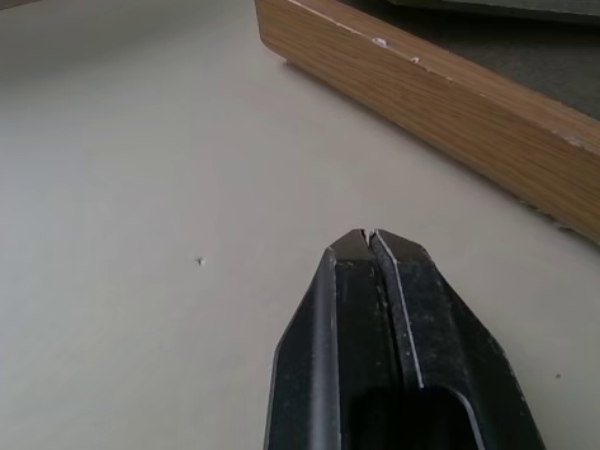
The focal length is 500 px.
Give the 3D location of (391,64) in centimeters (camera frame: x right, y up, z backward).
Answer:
(2.3, 4.1, -12.6)

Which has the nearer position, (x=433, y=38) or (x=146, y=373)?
(x=146, y=373)

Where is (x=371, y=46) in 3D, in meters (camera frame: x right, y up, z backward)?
(0.019, 0.047, -0.129)

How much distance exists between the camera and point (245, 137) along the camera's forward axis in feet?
0.489

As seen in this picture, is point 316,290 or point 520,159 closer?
point 316,290

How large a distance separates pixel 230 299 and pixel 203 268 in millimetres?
11

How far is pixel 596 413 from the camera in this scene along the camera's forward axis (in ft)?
0.294

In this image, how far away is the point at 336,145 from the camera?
144mm

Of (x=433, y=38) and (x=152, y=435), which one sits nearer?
(x=152, y=435)

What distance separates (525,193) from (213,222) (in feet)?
0.249

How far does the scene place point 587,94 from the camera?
11.5cm

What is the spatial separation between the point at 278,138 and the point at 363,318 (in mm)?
92

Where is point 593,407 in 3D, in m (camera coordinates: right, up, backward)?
(0.055, -0.035, -0.090)

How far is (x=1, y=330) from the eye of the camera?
112 mm

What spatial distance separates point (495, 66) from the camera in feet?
0.404

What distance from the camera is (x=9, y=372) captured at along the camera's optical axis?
106 mm

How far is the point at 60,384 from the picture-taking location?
0.103 m

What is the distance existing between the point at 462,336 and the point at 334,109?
10.4cm

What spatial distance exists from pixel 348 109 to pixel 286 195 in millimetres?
41

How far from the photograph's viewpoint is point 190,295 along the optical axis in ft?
0.372

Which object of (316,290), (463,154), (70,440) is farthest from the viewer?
(463,154)

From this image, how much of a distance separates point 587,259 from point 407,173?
0.049 m

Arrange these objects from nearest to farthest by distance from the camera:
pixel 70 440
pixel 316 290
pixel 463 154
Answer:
pixel 316 290 → pixel 70 440 → pixel 463 154
